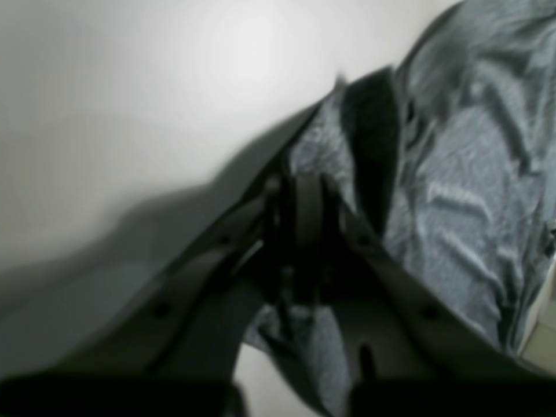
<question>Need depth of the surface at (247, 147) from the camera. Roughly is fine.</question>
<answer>about 5 inches</answer>
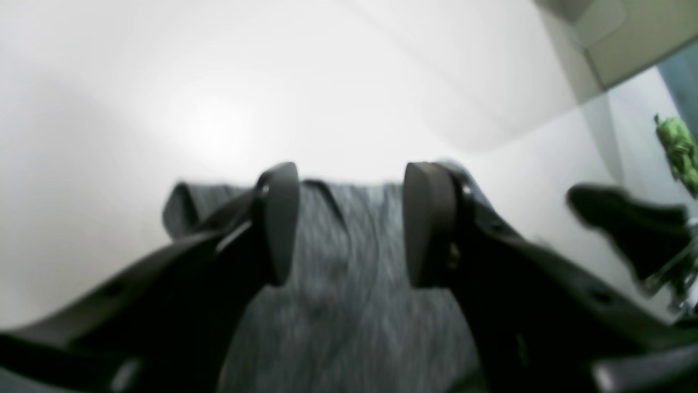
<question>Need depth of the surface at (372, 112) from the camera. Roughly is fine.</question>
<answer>about 10 inches</answer>
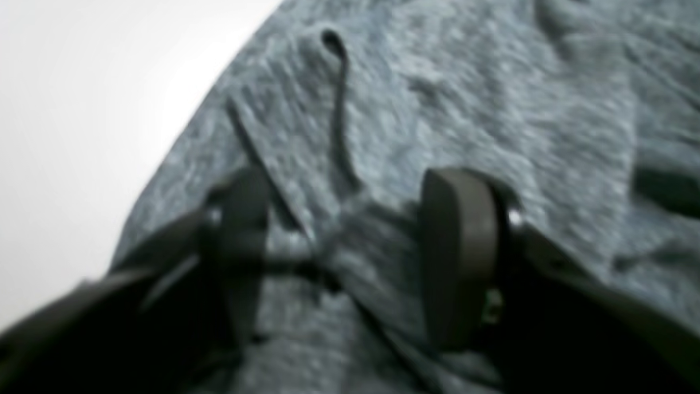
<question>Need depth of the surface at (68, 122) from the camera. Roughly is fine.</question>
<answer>about 5 inches</answer>
